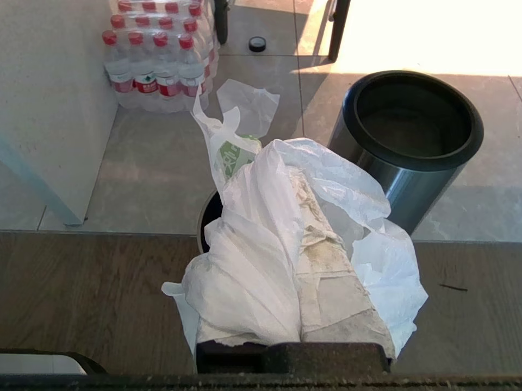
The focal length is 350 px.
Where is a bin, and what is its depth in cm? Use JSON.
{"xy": [408, 126], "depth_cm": 62.0}
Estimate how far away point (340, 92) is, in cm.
102.2
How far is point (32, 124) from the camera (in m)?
0.623
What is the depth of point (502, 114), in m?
0.958
